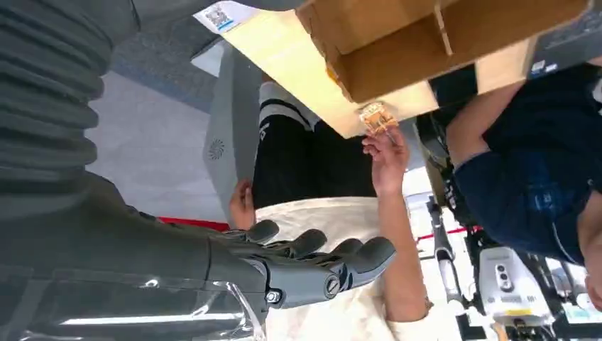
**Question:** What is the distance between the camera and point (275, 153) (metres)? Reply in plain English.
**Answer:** The camera sees point (275, 153) at a depth of 0.86 m.

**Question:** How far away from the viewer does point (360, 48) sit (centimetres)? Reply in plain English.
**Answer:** From the viewpoint of this photo, point (360, 48) is 32 cm away.

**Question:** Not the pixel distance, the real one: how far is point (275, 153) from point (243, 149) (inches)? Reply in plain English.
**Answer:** The estimated distance from point (243, 149) to point (275, 153) is 18 in.

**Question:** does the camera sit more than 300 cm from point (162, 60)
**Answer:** Nope.

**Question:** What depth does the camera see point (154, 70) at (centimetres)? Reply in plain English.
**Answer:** The camera sees point (154, 70) at a depth of 157 cm.

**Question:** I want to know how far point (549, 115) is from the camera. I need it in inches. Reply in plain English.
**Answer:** From the lens, point (549, 115) is about 31 in away.

